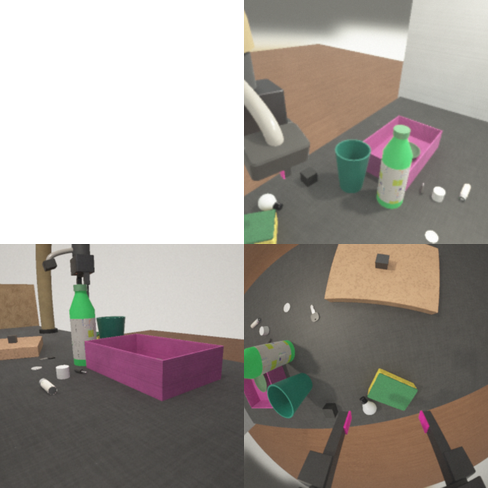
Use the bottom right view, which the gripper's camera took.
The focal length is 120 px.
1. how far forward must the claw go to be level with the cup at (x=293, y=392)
4.7 centimeters
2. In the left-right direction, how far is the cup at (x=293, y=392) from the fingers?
left 16.8 centimeters
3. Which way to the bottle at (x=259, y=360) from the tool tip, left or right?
left
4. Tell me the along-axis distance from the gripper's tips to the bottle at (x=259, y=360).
1.9 centimeters
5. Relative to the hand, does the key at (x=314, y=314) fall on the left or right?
left
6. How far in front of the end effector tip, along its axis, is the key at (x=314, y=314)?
12.8 centimeters
